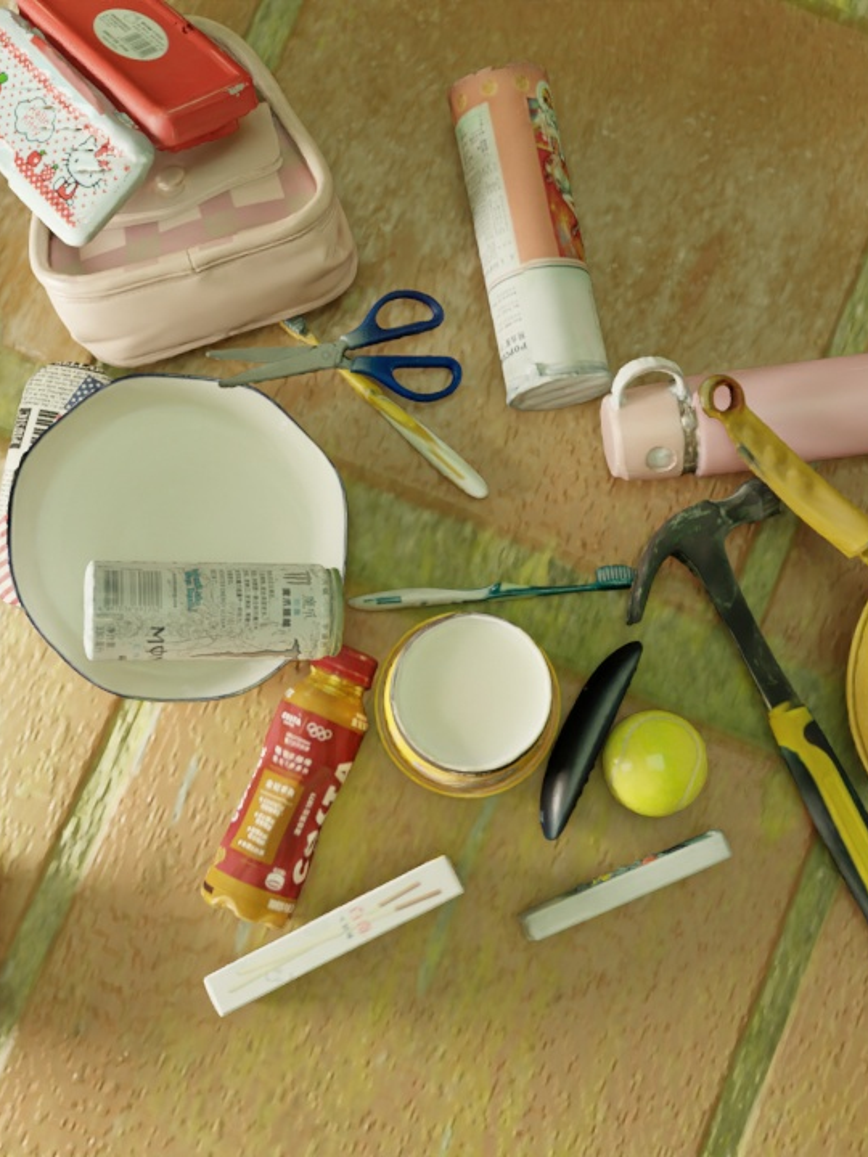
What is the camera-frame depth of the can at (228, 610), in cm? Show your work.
Opposite edges: (83, 610), (343, 610)
Actual span across the line of sight ≈ 15.3 cm
Apparent span = 343 - 83 = 260 px
Focal length ≈ 1470 px
Depth = focal length · actual span / apparent span = 1470 · 15.3 / 260 = 86.5 cm
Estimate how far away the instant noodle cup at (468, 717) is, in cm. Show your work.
Opposite edges: (468, 611), (468, 799)
Actual span across the line of sight ≈ 11.3 cm
Apparent span = 799 - 611 = 188 px
Depth = focal length · actual span / apparent span = 1470 · 11.3 / 188 = 88.4 cm
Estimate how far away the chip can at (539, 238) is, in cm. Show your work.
Opposite edges: (495, 67), (562, 408)
Actual span across the line of sight ≈ 22.6 cm
Apparent span = √((562 - 495)² + (408 - 67)²) = 348 px
Depth = focal length · actual span / apparent span = 1470 · 22.6 / 348 = 95.5 cm
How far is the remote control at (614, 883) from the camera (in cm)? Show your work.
Opposite edges: (522, 930), (727, 841)
Actual span across the line of sight ≈ 13.7 cm
Apparent span = √((727 - 522)² + (930 - 841)²) = 223 px
Depth = focal length · actual span / apparent span = 1470 · 13.7 / 223 = 90.3 cm
